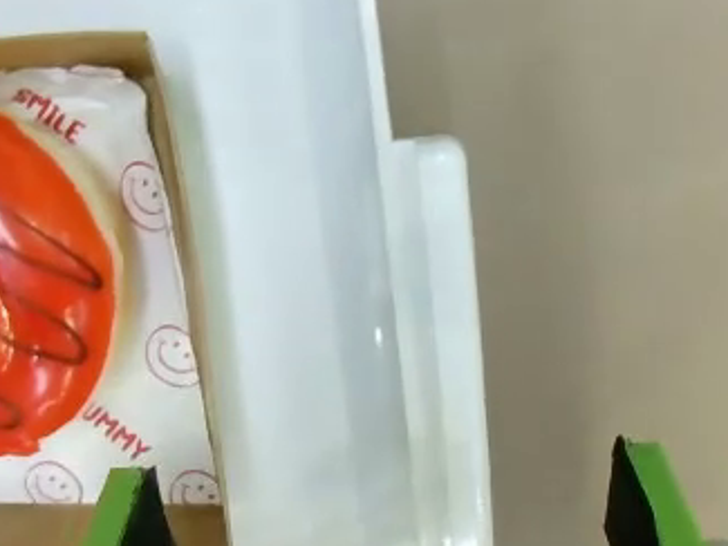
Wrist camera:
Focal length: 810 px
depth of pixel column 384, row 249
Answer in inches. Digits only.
7.8
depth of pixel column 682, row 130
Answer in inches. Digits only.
7.6
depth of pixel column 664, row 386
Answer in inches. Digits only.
8.3
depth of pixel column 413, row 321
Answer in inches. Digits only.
7.2
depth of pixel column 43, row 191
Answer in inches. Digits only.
6.7
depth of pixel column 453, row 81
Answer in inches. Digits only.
7.6
